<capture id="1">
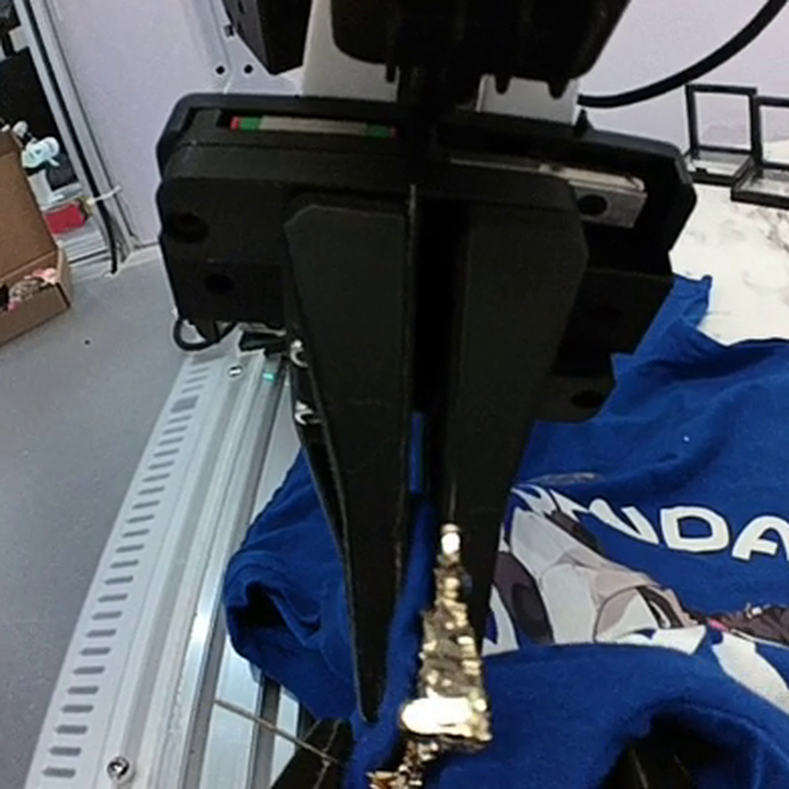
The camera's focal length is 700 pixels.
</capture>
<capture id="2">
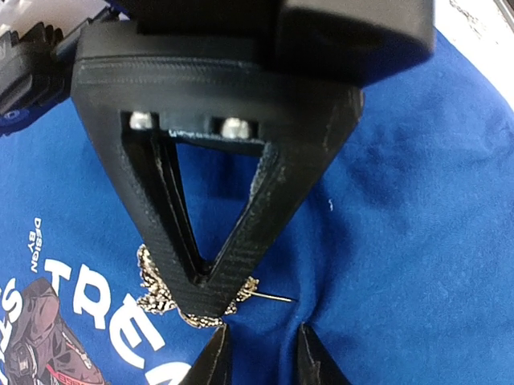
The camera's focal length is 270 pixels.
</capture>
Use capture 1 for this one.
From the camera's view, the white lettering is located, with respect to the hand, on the right.
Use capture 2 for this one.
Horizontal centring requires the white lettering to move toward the right.
